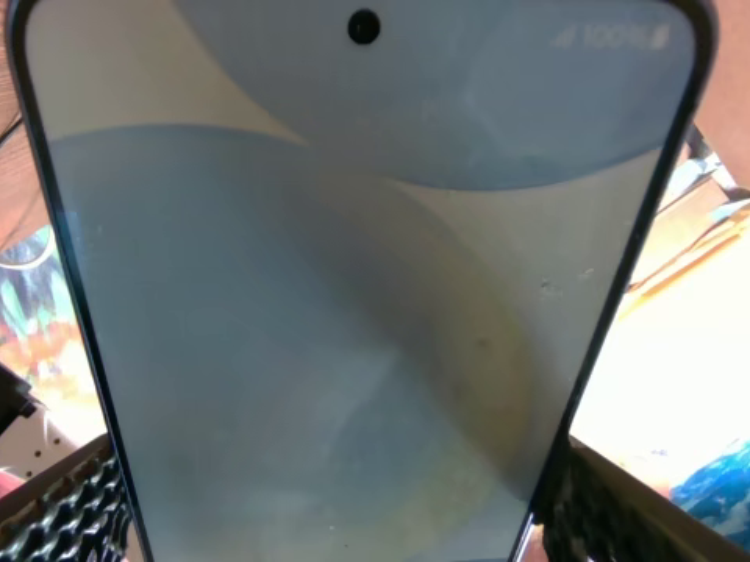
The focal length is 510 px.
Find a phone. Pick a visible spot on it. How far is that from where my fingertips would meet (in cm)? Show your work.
Where the fingertips would meet: at (315, 461), depth ≈ 9.5 cm
Phone: at (350, 313), depth ≈ 7.1 cm
Forward = object depth − fingertip depth = 7.1 − 9.5 = -2.4 cm
Right of the fingertips ≈ 0.5 cm
Down from the fingertips ≈ -2.9 cm
Straight-line distance = √(forward² + right² + down²) = √((-2.4)² + 0.5² + (-2.9)²) = 3.8 cm
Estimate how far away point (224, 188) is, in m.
0.063
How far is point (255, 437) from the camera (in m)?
0.083
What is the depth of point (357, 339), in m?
0.073
